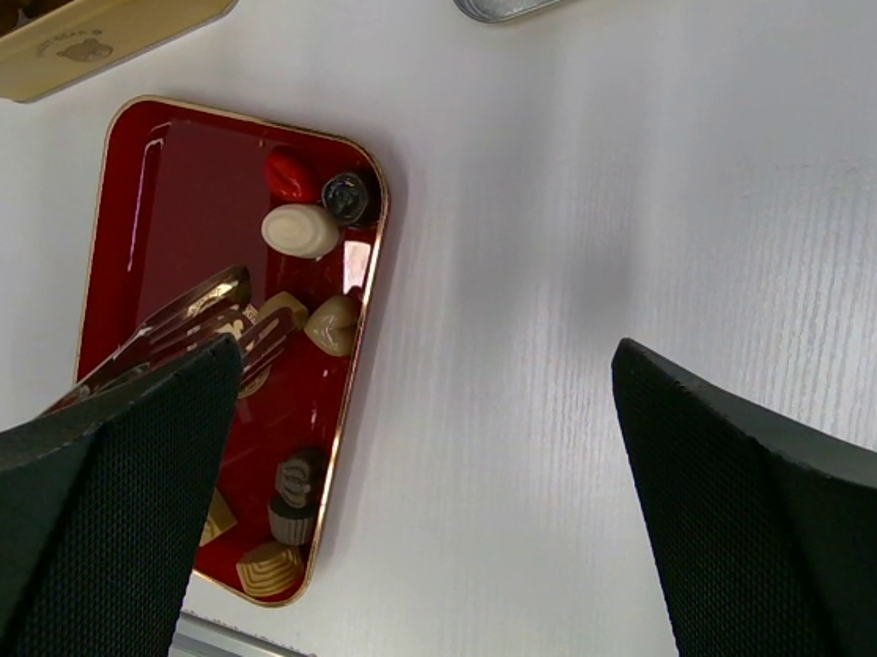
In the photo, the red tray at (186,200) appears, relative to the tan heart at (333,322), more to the left.
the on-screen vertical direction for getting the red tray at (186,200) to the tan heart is down
